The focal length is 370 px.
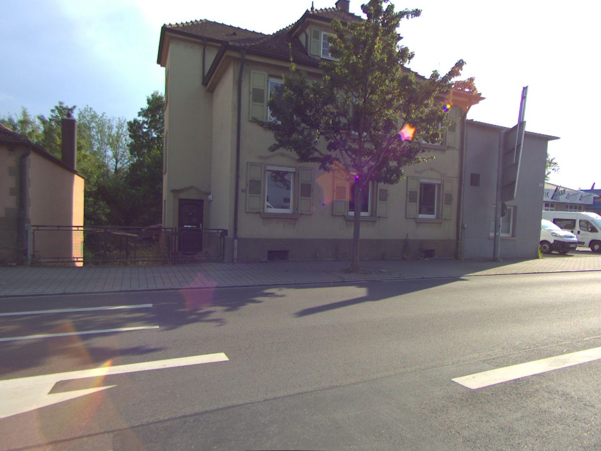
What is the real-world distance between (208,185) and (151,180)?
91.7 ft

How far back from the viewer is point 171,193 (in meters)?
14.4

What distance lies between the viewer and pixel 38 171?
11189 mm

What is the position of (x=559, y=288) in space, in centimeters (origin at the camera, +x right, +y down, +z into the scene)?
(634, 149, 929)

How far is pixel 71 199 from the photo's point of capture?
16794mm

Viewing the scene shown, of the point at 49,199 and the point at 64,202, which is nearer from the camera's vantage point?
the point at 49,199

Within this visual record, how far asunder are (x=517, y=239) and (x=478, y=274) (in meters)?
7.87

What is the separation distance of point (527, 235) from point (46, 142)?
144ft

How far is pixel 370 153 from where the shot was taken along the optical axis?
11.3 m

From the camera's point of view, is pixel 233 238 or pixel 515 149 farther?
pixel 515 149

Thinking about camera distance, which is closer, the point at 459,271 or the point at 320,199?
the point at 459,271

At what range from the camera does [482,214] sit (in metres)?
16.6

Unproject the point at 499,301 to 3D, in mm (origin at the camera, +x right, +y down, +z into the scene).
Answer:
(3884, 1438, 7395)

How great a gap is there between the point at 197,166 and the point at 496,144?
12372 mm

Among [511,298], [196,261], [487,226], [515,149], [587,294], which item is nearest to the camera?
[511,298]

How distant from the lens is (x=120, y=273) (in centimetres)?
898

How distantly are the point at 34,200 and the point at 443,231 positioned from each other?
14.8m

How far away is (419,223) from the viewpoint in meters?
15.2

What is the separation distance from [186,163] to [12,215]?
6.30m

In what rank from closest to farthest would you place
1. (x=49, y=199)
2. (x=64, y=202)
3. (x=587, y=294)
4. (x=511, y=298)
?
(x=511, y=298) < (x=587, y=294) < (x=49, y=199) < (x=64, y=202)

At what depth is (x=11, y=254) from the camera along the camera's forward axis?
31.5ft

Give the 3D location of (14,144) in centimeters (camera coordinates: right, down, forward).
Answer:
(-760, -206, 955)

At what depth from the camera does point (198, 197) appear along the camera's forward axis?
49.3ft
